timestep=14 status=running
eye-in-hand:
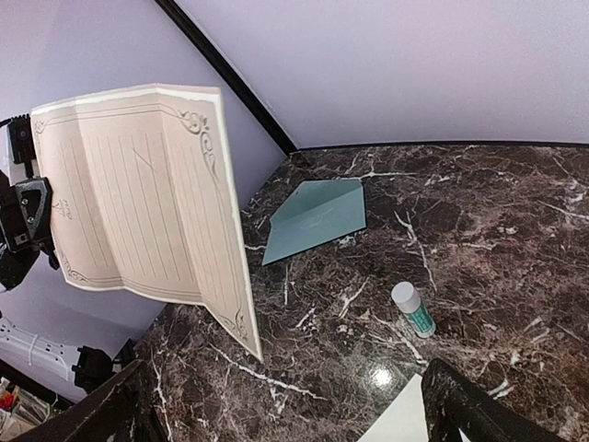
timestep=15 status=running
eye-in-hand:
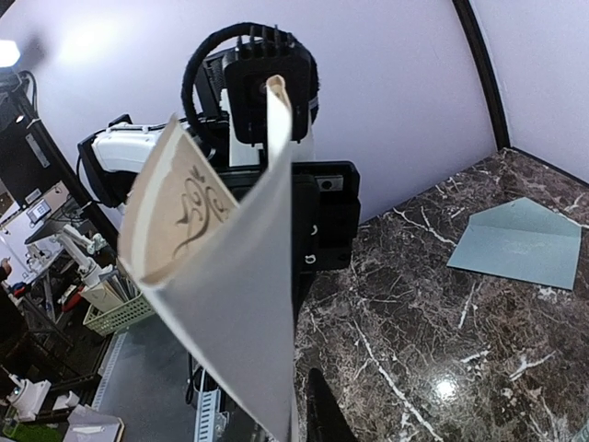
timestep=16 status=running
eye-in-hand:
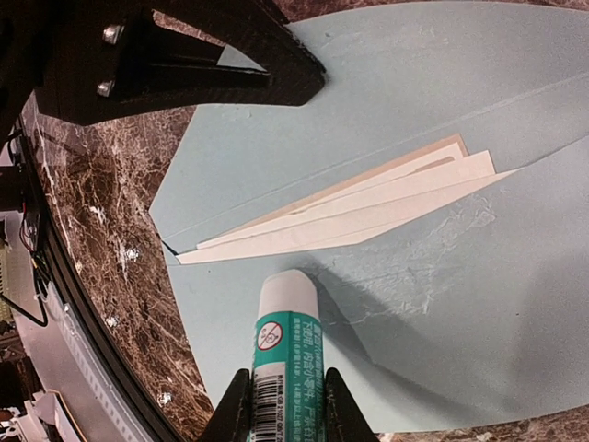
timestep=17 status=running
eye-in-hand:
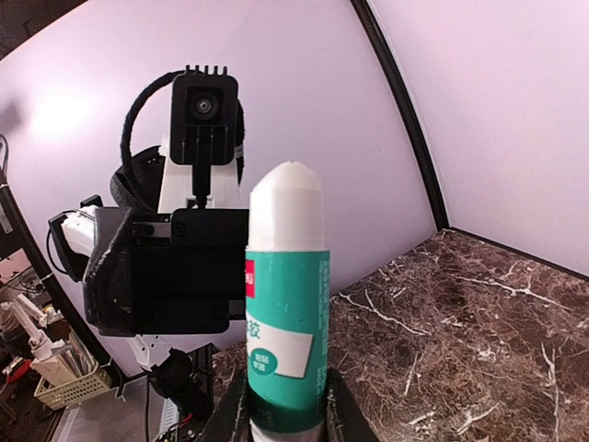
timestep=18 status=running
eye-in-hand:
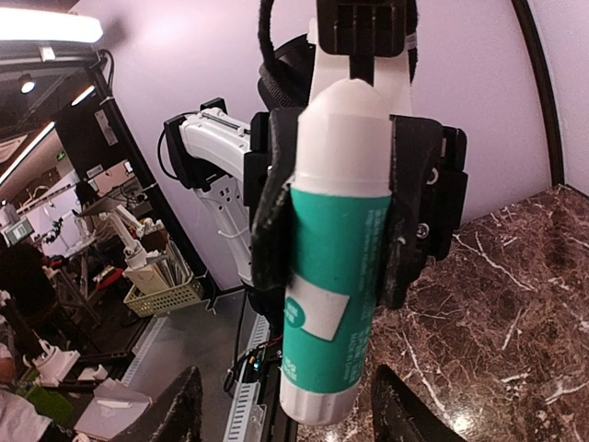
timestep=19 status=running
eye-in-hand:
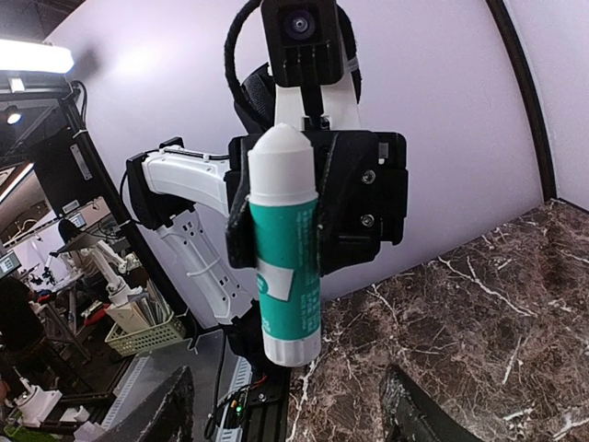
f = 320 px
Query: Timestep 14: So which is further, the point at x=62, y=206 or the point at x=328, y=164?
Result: The point at x=328, y=164 is the farther one.
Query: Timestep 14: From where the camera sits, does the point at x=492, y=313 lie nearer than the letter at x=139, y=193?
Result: No.
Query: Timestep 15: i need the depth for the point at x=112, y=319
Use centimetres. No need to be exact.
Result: It's roughly 83 cm from the lens.
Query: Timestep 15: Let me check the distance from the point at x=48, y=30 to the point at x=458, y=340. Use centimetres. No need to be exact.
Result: About 99 cm, straight-line.
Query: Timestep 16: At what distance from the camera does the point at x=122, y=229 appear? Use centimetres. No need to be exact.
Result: 19 cm.
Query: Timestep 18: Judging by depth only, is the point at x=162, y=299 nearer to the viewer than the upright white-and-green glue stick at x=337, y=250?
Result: No.
